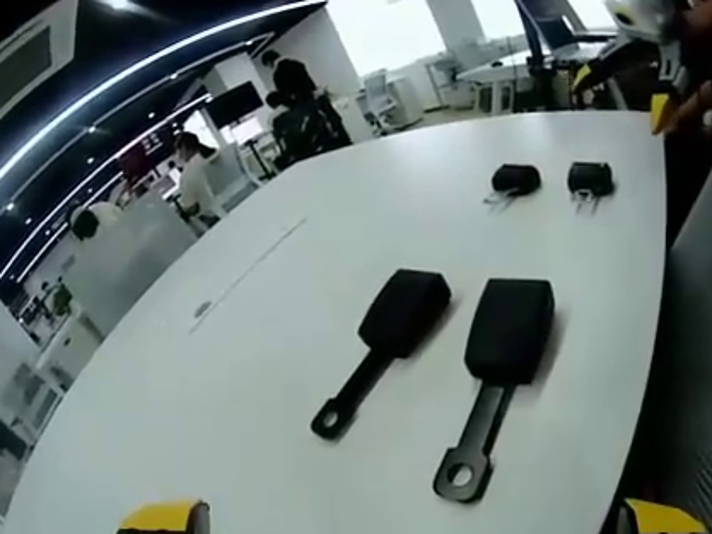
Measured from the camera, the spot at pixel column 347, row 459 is 225 millimeters away.
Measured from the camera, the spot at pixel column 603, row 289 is 234 millimeters away.
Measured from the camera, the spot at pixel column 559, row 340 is 219 millimeters away.
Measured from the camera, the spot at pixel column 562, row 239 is 301 millimeters away.
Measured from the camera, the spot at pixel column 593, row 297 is 232 millimeters away.
